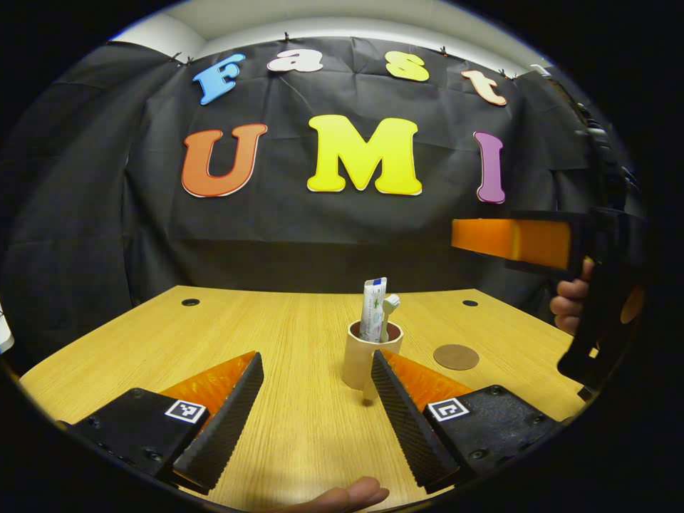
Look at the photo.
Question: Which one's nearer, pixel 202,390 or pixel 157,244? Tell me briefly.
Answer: I'd say pixel 202,390.

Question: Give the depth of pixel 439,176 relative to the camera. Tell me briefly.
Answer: I'd say 63.4cm.

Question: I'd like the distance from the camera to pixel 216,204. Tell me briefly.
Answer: Approximately 59.1cm.

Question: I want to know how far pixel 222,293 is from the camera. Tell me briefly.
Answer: 59.1cm, roughly.

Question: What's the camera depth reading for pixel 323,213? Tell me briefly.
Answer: The depth is 63.0cm.

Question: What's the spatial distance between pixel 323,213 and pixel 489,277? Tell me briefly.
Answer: Just about 62.8cm.

